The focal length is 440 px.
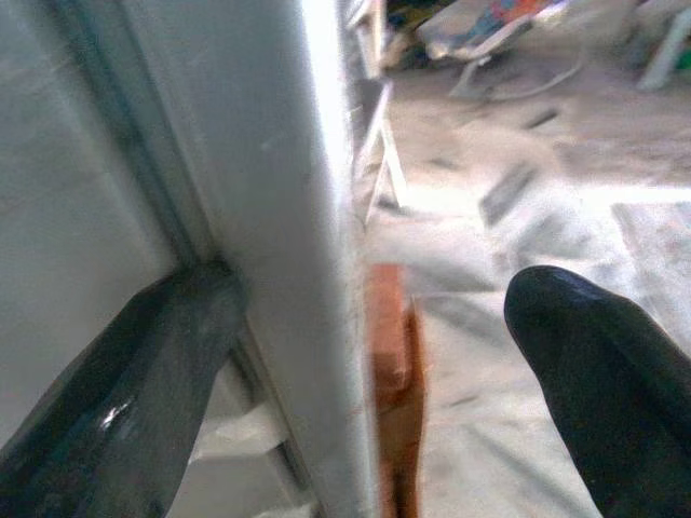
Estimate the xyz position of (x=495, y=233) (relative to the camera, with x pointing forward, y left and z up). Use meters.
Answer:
(1.195, -0.398, 0.066)

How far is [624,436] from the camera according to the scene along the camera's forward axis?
66 millimetres

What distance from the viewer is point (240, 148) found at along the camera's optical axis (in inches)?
2.93

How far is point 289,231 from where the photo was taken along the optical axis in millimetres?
87

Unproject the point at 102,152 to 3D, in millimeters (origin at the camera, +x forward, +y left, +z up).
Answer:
(74, 42, 18)

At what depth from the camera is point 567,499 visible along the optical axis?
0.754 metres

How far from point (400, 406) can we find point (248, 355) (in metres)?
0.781

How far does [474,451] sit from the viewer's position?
0.812 metres

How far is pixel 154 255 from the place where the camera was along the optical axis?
0.090 metres

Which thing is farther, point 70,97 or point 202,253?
point 202,253

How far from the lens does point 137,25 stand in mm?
64

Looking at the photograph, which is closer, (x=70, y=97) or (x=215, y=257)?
(x=70, y=97)

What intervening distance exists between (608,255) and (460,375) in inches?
21.56

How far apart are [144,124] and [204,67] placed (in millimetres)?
15

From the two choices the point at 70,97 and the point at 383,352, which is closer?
the point at 70,97

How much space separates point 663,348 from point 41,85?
10.0 centimetres

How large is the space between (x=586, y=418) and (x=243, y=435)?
0.116 m

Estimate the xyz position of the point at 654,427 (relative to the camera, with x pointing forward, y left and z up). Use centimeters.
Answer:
(6.0, -4.2, -2.3)

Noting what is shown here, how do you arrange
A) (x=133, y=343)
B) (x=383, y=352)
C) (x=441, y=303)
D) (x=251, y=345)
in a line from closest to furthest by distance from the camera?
(x=133, y=343), (x=251, y=345), (x=383, y=352), (x=441, y=303)

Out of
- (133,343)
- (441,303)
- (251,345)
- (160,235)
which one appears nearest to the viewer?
(133,343)

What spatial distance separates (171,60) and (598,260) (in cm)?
124.0

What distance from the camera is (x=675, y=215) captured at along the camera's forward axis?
122.8cm

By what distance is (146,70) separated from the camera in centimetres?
6.7
